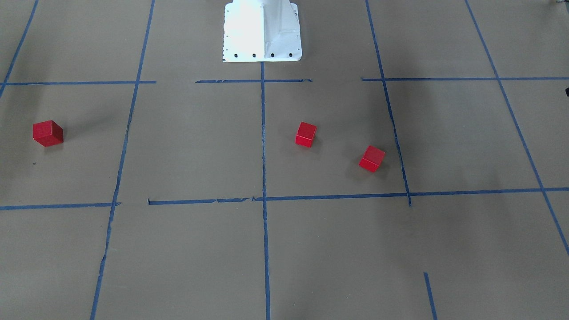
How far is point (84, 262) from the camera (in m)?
0.750
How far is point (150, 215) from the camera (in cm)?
80.4
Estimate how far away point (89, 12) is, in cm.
107.7
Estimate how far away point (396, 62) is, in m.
1.055
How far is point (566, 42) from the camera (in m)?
1.127
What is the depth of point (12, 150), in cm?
85.1
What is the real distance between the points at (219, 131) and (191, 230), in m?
0.297
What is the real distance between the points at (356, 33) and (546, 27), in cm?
72.7
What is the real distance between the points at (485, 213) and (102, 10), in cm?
140.0
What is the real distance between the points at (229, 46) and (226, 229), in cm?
60.5
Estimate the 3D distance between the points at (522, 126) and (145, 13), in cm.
131.2
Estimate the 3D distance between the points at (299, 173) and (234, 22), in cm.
57.0
